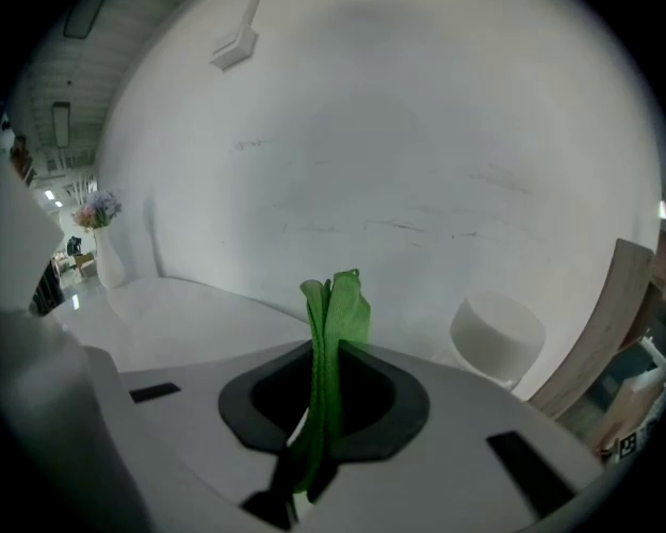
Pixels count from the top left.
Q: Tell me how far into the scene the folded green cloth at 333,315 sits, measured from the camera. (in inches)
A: 4.2 in from the camera.
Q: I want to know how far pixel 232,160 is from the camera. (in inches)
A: Estimated at 9.3 in.
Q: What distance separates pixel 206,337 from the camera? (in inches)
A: It's about 8.4 in away.
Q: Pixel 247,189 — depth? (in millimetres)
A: Its depth is about 250 mm.
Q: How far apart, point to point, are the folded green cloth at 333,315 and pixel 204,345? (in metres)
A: Just about 0.238 m.
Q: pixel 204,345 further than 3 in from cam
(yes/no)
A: Yes.
